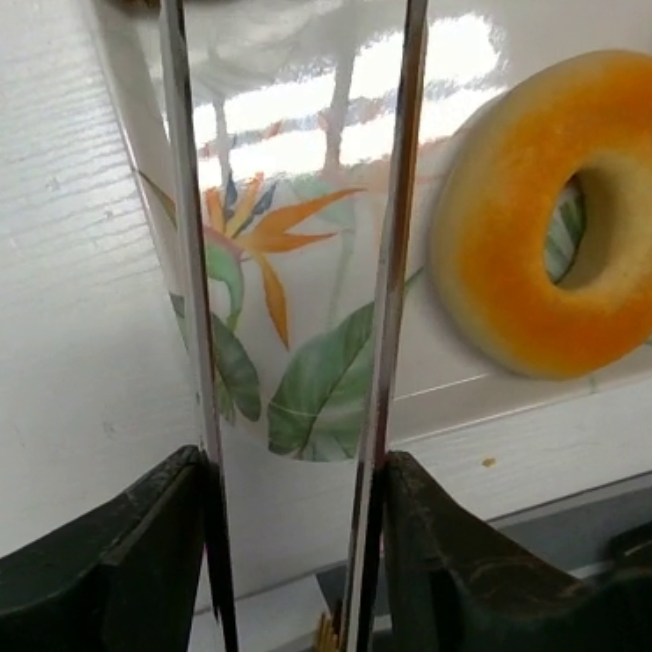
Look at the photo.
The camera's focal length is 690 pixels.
Prompt: Determine whether the tray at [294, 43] is within 9 cm of the end-effector fingertips.
Response: Nope

